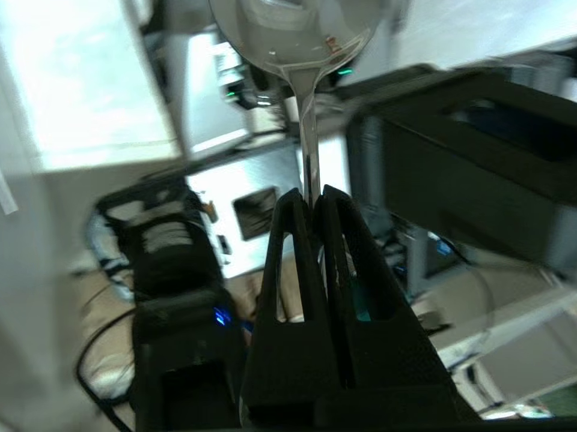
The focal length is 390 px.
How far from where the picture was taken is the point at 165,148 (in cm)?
115.9

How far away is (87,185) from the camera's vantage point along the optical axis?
1.145m

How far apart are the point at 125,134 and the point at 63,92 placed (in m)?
0.186

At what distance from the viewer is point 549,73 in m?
0.454

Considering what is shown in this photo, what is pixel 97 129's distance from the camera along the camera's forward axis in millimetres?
1030

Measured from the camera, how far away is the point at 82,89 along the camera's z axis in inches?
36.95

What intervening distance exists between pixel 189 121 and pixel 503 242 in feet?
2.241

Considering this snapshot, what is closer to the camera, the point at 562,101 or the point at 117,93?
the point at 562,101

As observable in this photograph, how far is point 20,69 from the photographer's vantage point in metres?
0.851

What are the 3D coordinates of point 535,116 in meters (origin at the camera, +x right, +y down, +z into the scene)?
(0.230, -0.093, 0.362)

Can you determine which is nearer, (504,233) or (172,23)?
(504,233)

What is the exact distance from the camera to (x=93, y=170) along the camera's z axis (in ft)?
3.659

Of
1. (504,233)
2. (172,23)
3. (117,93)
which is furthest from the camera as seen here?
(117,93)

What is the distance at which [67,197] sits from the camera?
1.147m

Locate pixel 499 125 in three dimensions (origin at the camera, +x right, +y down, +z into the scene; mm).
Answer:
(213, -92, 392)

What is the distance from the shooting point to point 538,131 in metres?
0.363

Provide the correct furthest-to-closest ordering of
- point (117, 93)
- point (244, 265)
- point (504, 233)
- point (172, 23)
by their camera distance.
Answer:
point (117, 93), point (172, 23), point (244, 265), point (504, 233)

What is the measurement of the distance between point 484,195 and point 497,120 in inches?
4.43

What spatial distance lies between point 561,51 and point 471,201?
10.69 inches

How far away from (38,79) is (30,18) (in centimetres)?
13.7

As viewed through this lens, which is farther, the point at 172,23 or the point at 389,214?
the point at 172,23

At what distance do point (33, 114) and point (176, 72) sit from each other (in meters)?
0.444

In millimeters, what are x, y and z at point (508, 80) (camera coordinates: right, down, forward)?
(238, -147, 421)
